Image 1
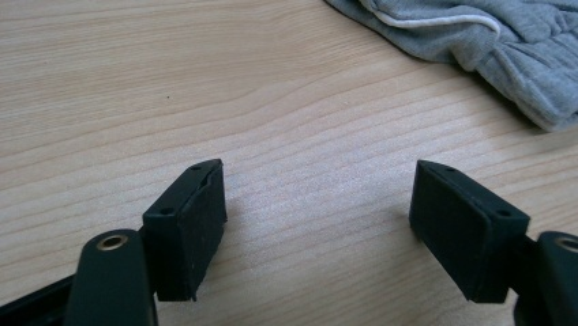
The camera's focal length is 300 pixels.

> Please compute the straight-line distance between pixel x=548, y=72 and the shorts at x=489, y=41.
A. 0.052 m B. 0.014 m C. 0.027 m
C. 0.027 m
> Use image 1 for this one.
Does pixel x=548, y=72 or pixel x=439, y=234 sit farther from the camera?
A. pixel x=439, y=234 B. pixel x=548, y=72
B. pixel x=548, y=72
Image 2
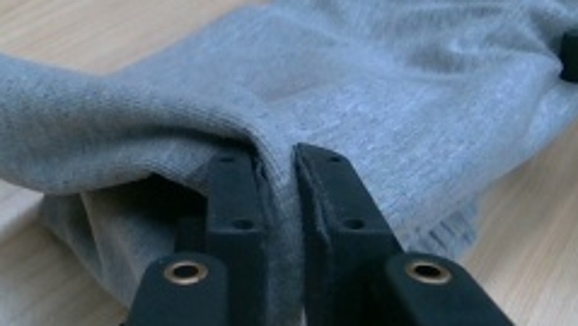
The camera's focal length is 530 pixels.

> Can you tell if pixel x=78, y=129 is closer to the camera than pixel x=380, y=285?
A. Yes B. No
B. No
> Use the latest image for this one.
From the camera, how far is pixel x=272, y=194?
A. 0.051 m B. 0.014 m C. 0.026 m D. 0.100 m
D. 0.100 m
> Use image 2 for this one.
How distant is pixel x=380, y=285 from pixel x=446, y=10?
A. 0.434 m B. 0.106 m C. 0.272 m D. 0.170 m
D. 0.170 m
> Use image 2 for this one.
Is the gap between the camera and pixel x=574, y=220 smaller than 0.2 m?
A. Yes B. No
B. No
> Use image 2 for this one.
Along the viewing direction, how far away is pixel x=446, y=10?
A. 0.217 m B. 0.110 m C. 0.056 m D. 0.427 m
A. 0.217 m
